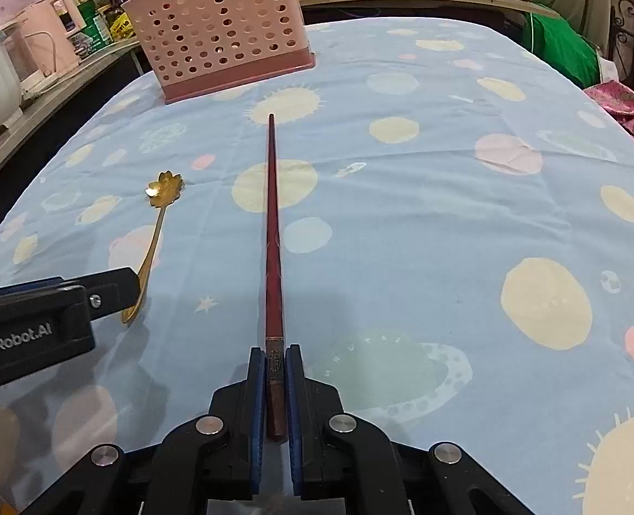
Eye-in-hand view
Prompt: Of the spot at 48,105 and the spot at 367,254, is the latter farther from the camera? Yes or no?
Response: No.

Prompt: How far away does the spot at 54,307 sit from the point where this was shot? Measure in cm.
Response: Approx. 7.5 centimetres.

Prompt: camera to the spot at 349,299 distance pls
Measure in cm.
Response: Approx. 14.4 centimetres.

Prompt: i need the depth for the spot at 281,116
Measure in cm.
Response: Approx. 26.3 centimetres.

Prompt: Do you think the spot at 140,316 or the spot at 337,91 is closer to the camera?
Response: The spot at 140,316.

